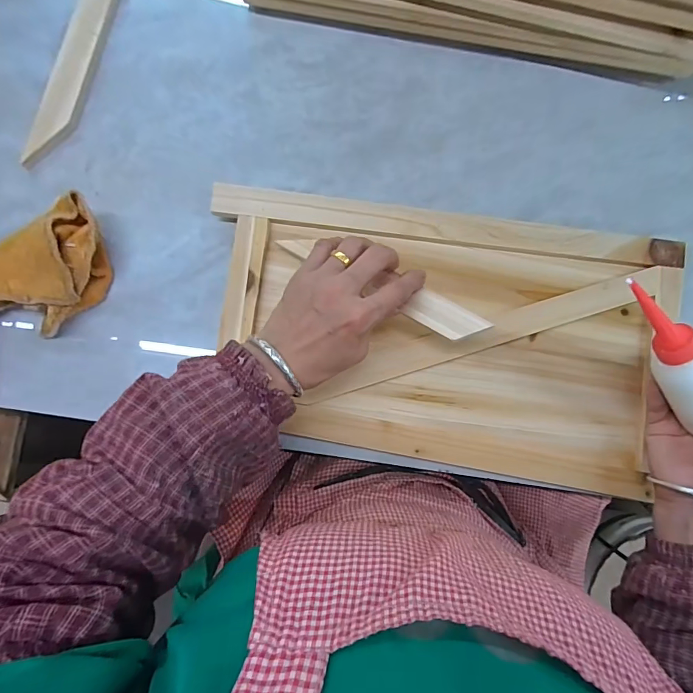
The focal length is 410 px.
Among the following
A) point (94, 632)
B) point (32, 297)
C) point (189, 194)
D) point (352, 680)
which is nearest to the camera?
point (352, 680)

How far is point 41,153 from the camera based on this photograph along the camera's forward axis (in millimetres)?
423

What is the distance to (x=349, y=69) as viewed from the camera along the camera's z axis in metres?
0.439

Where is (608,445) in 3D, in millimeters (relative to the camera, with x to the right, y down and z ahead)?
(257, 98, 369)

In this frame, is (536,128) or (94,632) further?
(536,128)

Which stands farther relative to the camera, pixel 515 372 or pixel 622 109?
pixel 622 109

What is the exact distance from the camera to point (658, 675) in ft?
0.626

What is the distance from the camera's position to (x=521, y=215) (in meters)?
0.415

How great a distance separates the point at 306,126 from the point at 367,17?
121 millimetres

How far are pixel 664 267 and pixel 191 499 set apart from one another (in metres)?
0.463

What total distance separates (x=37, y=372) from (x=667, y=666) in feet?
1.877

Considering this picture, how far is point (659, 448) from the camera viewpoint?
0.328m

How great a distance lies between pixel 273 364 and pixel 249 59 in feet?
1.078

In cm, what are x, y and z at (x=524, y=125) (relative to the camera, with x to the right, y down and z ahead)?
(18.6, -22.2, 42.9)

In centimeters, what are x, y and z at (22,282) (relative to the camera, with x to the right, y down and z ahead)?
(-26.2, -4.8, 37.5)

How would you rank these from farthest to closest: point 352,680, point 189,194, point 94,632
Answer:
point 189,194 → point 94,632 → point 352,680

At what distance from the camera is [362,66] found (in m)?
0.439

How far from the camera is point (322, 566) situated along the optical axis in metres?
0.207

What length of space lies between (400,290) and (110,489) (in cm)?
22.5

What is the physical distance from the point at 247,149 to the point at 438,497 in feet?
1.246

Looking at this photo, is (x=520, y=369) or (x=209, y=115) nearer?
(x=520, y=369)

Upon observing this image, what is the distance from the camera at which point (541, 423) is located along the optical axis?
38.0 centimetres

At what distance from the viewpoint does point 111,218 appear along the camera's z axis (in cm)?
41.5
